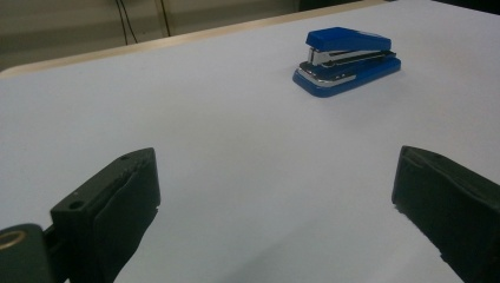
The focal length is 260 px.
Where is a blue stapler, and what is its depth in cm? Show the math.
Position in the image: (352, 58)
Edge pixels: (295, 73), (389, 39)
Size in the image = √((389 - 295)² + (73 - 39)²) = 100 px
True size ≈ 11.5 cm
Distance from the camera = focal length × true size / size in the image = 260 × 11.5 / 100 = 29.9 cm
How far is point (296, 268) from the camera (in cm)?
14.5
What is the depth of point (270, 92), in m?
0.282
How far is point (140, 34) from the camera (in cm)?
133.6
